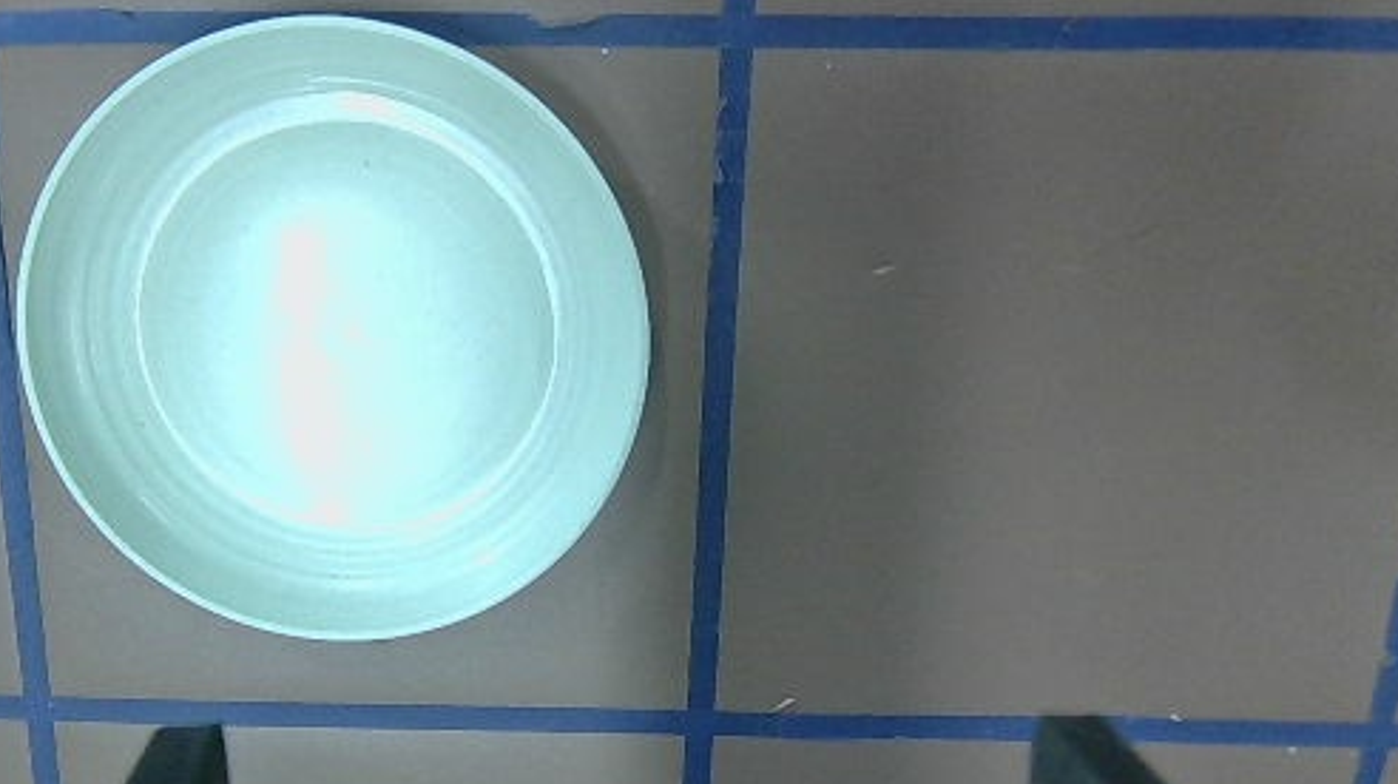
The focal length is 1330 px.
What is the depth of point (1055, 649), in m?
0.460
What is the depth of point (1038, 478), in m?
0.442
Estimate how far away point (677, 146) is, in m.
0.416
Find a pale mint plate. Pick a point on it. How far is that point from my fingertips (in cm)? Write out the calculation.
Where the fingertips would meet: at (627, 747), depth: about 15.9 cm
Pale mint plate: at (333, 302), depth: about 42.8 cm
Forward = object depth - fingertip depth = 42.8 - 15.9 = 26.9 cm
Right of the fingertips: about -7.5 cm
Down from the fingertips: about -7.8 cm
Straight-line distance = sqrt(forward^2 + right^2 + down^2) = sqrt(26.9^2 + (-7.5)^2 + (-7.8)^2) = 29.0 cm
